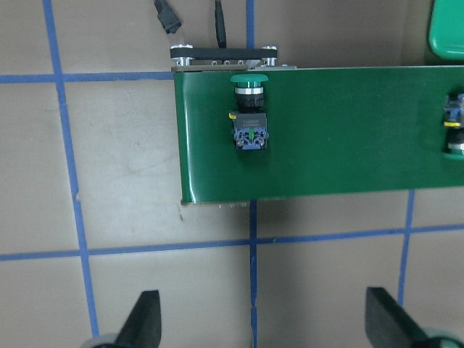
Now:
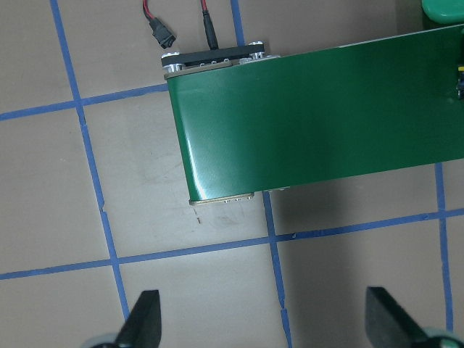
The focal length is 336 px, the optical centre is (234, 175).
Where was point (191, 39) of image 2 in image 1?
[198, 28]
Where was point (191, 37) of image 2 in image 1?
[197, 26]
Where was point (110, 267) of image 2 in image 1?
[78, 258]
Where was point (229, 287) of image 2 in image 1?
[203, 285]
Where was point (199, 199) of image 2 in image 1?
[191, 200]
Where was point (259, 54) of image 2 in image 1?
[271, 60]
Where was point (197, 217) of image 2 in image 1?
[180, 214]
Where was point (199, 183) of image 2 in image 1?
[194, 185]
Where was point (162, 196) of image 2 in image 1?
[145, 189]
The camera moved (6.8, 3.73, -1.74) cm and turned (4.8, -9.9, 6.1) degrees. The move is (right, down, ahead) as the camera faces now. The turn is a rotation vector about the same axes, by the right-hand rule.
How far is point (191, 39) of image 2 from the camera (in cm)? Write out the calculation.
Match in image 1: (198, 28)
Lens distortion: small
Without the rotation = (198, 28) rotated by (-4.8, 9.9, -6.1) degrees = (243, 63)
Disparity in x = 243 - 191 = 52 px
Pixels from centre = 243 - 234 = 9 px
Depth = (focal length * move right - pixels from centre * move ahead) / disparity = (336 * 6.8 - 9 * (-1.74)) / 52 = (2284.8 - (-15.66)) / 52 = 2300.46 / 52 = 44.2 cm
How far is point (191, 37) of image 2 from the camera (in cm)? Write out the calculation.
Match in image 1: (197, 26)
Lens distortion: small
Without the rotation = (197, 26) rotated by (-4.8, 9.9, -6.1) degrees = (242, 61)
Disparity in x = 242 - 191 = 51 px
Pixels from centre = 242 - 234 = 8 px
Depth = (focal length * move right - pixels from centre * move ahead) / disparity = (336 * 6.8 - 8 * (-1.74)) / 51 = (2284.8 - (-13.92)) / 51 = 2298.72 / 51 = 45.1 cm
